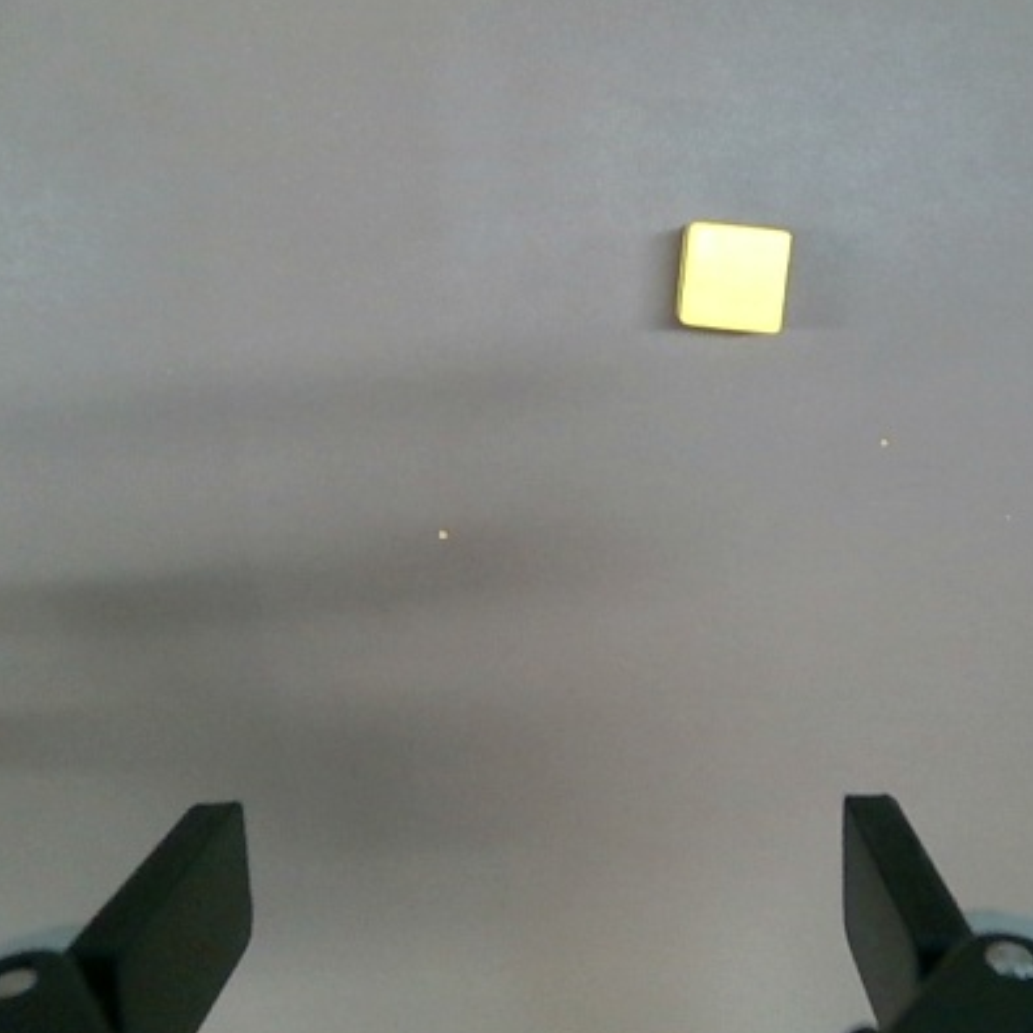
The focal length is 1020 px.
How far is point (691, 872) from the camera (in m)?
0.601
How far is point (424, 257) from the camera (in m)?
0.534
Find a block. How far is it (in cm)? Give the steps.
Location: (730, 286)
Edges: (728, 331), (738, 226)
Size in pixels = √((738 − 728)² + (331 − 226)²) = 105 px
Actual size ≈ 5.0 cm
Depth = focal length × actual size ÷ size in pixels = 1020 × 5.0 ÷ 105 = 48.6 cm
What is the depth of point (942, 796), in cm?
58.9
